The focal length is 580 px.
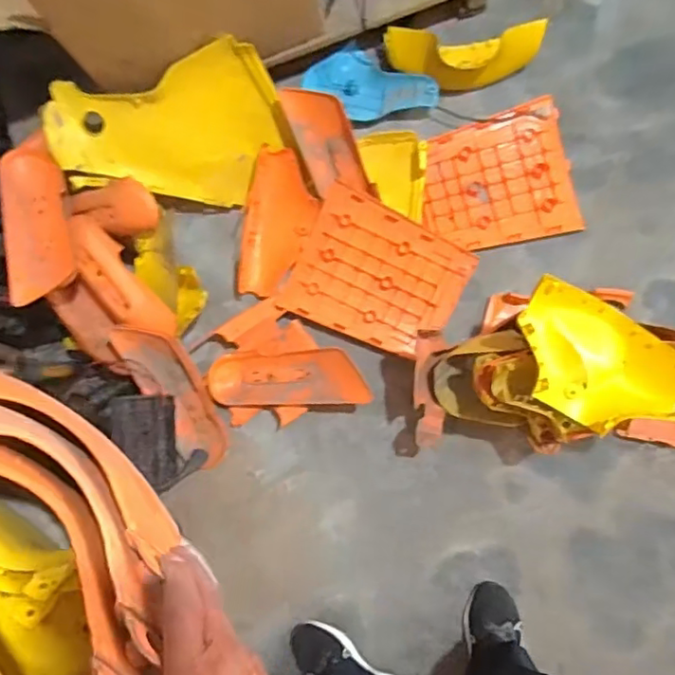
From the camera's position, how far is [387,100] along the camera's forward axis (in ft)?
3.960

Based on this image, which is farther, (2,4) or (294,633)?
(294,633)

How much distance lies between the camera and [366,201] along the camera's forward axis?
3.793ft

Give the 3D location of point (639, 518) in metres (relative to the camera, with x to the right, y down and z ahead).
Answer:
(0.566, 0.342, 1.098)

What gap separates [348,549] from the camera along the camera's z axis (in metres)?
1.149

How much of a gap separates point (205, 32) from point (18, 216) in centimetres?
46.6

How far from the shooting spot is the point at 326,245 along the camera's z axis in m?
1.156

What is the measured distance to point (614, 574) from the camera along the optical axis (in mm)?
1090

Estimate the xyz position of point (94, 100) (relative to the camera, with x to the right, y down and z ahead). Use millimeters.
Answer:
(-451, -436, 1086)

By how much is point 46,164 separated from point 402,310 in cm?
72.1

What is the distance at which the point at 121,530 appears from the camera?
369 mm

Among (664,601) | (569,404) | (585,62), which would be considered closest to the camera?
(569,404)

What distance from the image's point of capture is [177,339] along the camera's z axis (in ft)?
3.748

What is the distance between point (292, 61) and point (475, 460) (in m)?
0.858

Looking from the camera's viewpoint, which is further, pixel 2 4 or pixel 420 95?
pixel 420 95

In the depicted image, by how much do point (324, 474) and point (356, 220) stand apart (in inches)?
20.19

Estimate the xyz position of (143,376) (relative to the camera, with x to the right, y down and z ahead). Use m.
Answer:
(-0.375, 0.078, 1.109)

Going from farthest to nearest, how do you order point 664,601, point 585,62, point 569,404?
point 585,62, point 664,601, point 569,404

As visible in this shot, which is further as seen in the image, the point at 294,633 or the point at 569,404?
the point at 294,633

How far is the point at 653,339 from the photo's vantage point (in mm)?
913

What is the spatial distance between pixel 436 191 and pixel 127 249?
61.6cm

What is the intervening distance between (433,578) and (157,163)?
3.177ft

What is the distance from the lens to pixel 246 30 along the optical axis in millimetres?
1069
